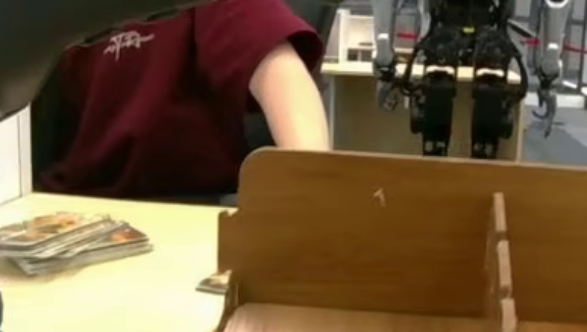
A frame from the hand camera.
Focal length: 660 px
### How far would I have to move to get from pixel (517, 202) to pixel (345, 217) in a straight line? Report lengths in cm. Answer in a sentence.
The 3D distance between pixel (517, 202) and pixel (345, 217) comes to 6.4 cm.

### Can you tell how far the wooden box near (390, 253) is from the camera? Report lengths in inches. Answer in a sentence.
The distance from the camera to the wooden box near (390, 253) is 9.6 in.

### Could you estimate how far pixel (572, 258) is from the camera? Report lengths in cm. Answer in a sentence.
In camera coordinates, pixel (572, 258) has a depth of 23.2 cm.

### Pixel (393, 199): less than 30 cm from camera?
Yep.

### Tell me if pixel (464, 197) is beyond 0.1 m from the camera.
Yep.

